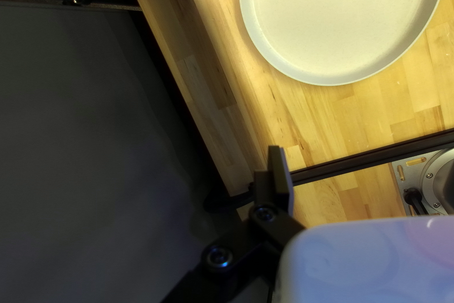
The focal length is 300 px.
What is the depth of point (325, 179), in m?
0.505
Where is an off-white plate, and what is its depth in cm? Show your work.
Location: (329, 41)
Edges: (253, 42), (413, 42)
Size in the image = 413 − 253 = 160 px
Physical size ≈ 21.4 cm
Distance = focal length × physical size / size in the image = 300 × 21.4 / 160 = 40.1 cm
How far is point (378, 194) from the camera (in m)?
0.497
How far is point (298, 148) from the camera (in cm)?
49.4
